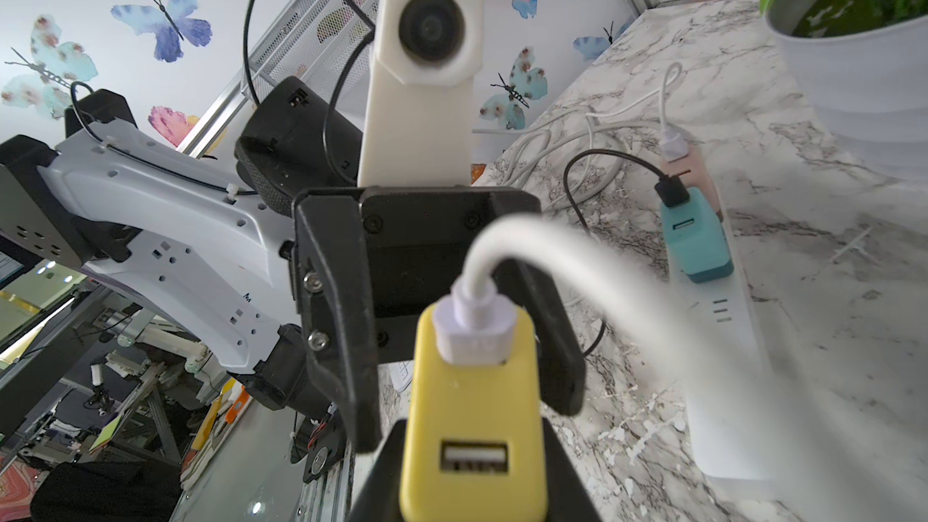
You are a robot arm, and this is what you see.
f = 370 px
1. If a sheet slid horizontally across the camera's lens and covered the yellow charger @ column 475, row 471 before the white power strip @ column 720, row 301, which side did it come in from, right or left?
left
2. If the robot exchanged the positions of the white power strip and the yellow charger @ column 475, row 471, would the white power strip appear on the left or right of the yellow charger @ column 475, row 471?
left
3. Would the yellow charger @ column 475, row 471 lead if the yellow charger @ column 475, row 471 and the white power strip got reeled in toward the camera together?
yes
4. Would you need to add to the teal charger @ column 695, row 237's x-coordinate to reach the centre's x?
no
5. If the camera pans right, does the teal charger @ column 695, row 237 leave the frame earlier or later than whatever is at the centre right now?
later
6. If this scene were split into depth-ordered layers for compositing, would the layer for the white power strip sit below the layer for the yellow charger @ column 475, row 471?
yes
